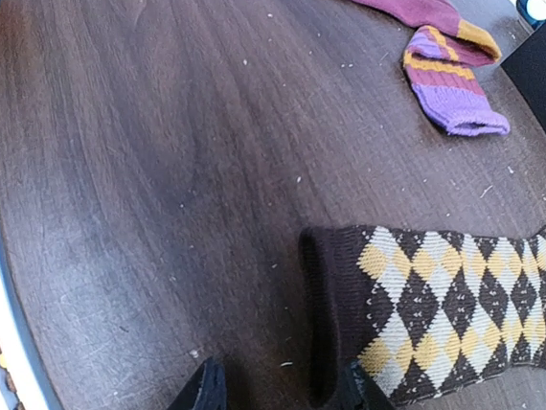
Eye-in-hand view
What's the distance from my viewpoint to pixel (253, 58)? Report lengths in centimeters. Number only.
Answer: 15.9
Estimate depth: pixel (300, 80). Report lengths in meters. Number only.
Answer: 0.162
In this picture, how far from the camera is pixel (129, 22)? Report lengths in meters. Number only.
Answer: 0.150
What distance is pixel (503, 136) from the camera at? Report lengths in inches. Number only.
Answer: 7.9
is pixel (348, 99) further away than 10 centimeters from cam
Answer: Yes
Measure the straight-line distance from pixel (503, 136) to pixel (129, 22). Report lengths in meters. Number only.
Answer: 0.267
